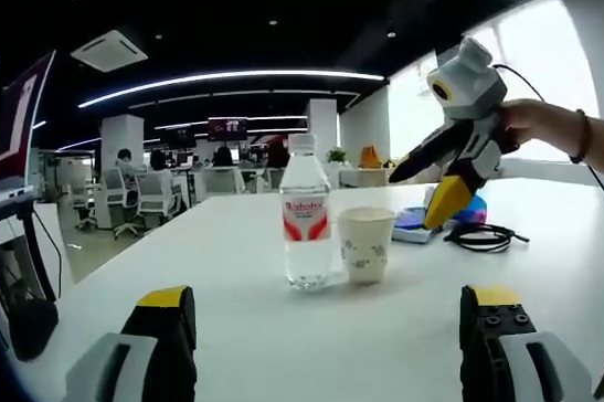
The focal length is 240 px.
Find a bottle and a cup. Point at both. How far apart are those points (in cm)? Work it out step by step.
Bottle: pixel (306, 184), depth: about 24.1 cm
Cup: pixel (364, 226), depth: about 25.1 cm
Difference across the image: about 7.7 cm
Depth difference = 25.1 - 24.1 = 1.0 cm
Distance = sqrt(difference across the image^2 + depth difference^2) = sqrt(7.7^2 + 1.0^2) = 7.8 cm
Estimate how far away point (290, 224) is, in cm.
24.0
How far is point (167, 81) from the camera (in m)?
3.395
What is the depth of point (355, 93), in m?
5.636
